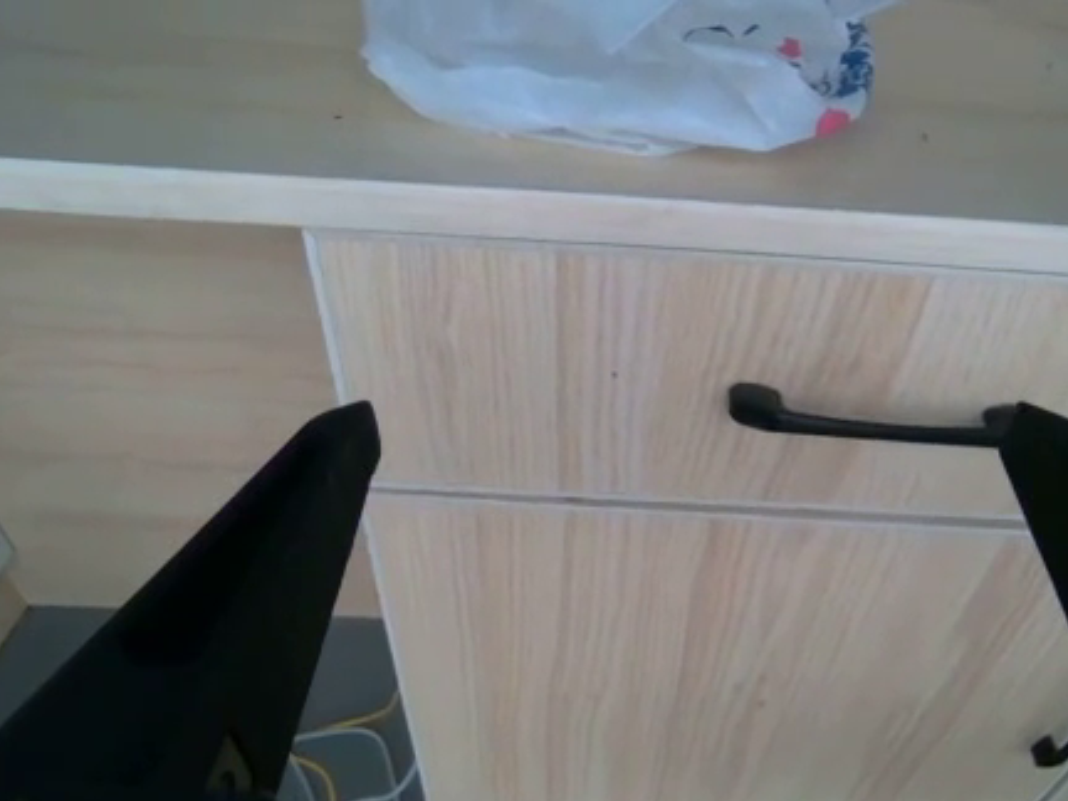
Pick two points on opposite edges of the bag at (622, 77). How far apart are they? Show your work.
True size ~ 18.9 cm
Endpoints: (379, 77), (871, 77)
Size in pixels = 871 - 379 = 492 px
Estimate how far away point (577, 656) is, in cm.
45.1
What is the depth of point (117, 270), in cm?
82.6
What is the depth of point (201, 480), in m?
1.042
